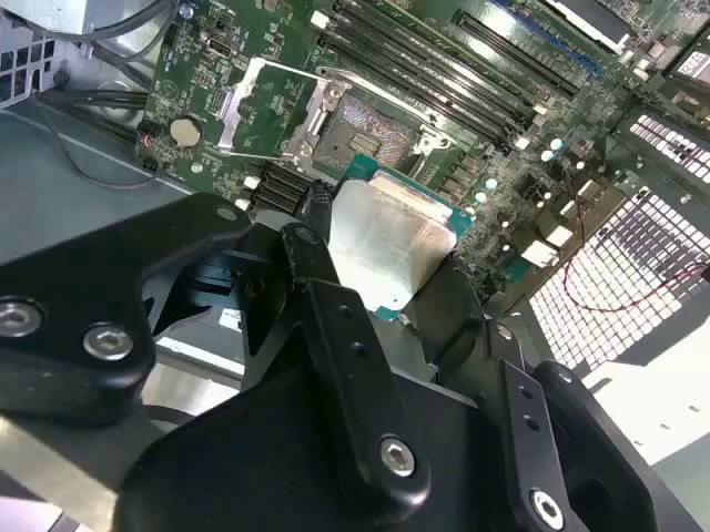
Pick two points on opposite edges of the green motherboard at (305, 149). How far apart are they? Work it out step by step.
True size ≈ 33.0 cm
Edge pixels: (137, 149), (605, 149)
Apparent size = 605 - 137 = 468 px
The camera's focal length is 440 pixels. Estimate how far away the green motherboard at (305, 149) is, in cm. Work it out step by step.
Distance from the camera = focal length × true size / apparent size = 440 × 33.0 / 468 = 31.0 cm
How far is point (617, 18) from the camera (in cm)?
20.6
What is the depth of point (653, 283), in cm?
24.6
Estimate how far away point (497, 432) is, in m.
0.08
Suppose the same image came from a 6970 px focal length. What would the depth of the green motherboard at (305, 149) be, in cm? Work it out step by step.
Distance from the camera = focal length × true size / apparent size = 6970 × 33.0 / 468 = 491.5 cm
